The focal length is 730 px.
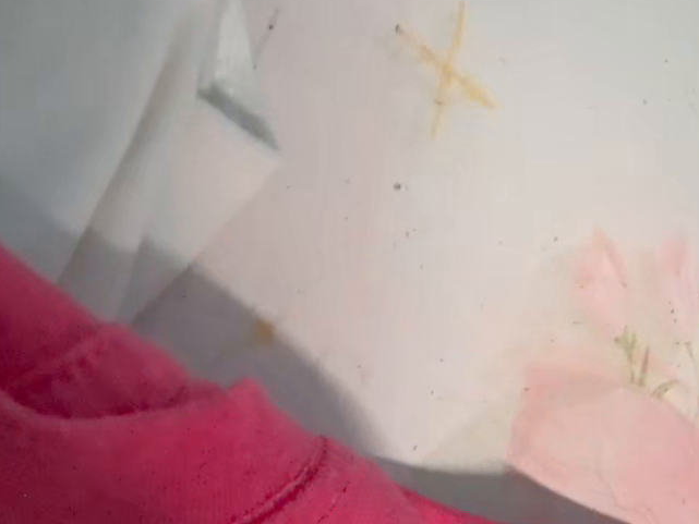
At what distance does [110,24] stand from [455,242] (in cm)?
8.4

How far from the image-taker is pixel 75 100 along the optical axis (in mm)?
127

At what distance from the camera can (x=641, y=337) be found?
8.52 inches

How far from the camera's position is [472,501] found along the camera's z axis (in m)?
0.17

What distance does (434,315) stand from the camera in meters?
0.17

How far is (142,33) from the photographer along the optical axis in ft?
0.45

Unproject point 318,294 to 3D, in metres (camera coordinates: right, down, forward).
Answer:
(-0.007, 0.008, 0.154)

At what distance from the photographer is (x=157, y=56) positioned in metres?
0.14

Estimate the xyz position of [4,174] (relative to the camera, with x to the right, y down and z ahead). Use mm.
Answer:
(-52, -11, 117)

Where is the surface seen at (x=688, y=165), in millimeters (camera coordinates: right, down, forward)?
(105, -25, 240)

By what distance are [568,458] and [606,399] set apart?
0.02 metres

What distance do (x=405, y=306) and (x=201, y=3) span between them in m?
0.07

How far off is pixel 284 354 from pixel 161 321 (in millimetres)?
25

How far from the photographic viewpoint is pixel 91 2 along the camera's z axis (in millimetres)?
130

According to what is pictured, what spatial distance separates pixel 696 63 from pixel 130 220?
0.19 metres

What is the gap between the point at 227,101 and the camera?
0.15m

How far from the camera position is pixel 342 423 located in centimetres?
15.1
